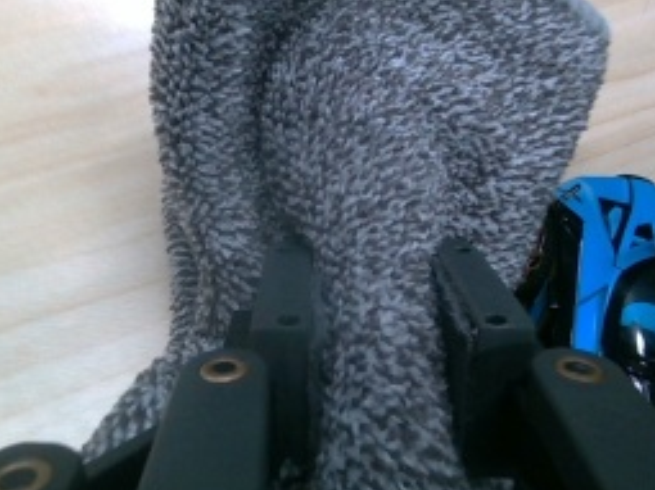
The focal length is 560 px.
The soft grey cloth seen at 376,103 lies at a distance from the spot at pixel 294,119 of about 1.3 centimeters.
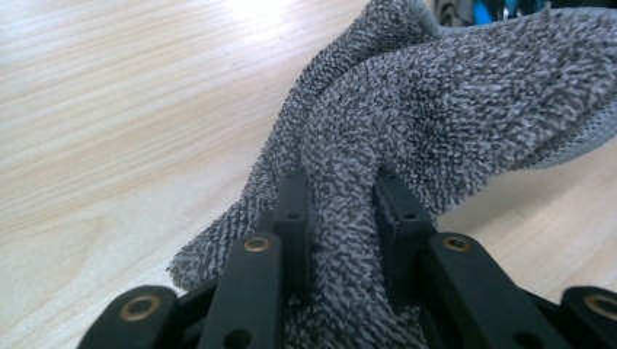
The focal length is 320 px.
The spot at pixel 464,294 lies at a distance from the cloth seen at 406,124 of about 5.1 centimeters.
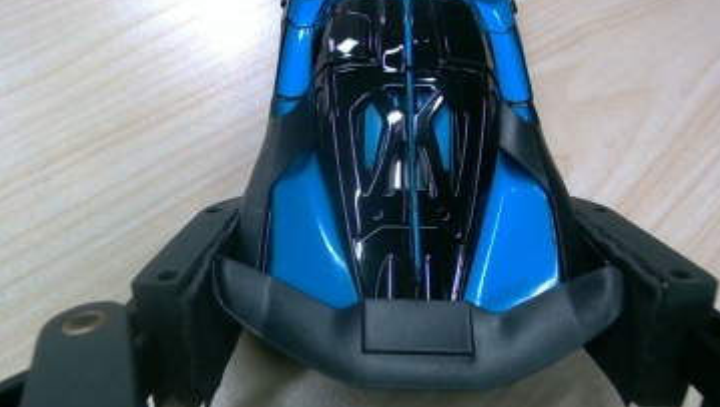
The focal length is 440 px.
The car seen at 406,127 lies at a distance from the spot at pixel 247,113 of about 7.1 centimeters.
